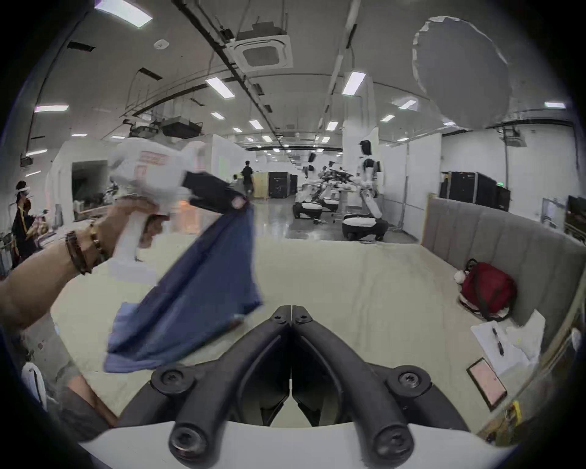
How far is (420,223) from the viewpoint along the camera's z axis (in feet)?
7.78

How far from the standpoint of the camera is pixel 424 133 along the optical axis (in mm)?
6188

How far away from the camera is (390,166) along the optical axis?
3.42 meters

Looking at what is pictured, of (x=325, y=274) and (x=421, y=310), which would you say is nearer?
(x=421, y=310)

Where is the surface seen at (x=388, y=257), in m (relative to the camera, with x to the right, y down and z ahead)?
(0.511, 0.122, 0.835)

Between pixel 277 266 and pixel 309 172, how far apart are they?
3.31 meters

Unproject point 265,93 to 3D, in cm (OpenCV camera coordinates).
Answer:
(-121.5, -620.5, 592.6)

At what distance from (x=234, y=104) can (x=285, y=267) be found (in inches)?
330.92

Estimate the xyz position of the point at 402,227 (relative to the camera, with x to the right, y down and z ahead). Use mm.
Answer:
(2152, -140, 2970)

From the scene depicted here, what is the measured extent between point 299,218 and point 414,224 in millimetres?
2445

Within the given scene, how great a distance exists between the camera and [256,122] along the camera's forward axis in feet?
20.28

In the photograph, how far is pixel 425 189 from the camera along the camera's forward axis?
2.18 meters

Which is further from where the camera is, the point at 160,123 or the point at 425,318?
the point at 160,123

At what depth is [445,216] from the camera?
754 millimetres

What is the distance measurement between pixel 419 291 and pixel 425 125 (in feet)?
32.34

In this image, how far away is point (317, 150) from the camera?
318.11 inches

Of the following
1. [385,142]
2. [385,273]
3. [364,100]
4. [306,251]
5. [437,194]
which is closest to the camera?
[385,273]

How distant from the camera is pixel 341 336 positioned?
37.3 centimetres

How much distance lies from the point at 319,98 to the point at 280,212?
5746 mm

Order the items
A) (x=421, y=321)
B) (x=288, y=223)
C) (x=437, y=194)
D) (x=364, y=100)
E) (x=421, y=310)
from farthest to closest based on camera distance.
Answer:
1. (x=364, y=100)
2. (x=288, y=223)
3. (x=437, y=194)
4. (x=421, y=310)
5. (x=421, y=321)

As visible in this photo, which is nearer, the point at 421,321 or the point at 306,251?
the point at 421,321

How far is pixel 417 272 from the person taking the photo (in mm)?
655

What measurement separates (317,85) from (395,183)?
17.440 ft
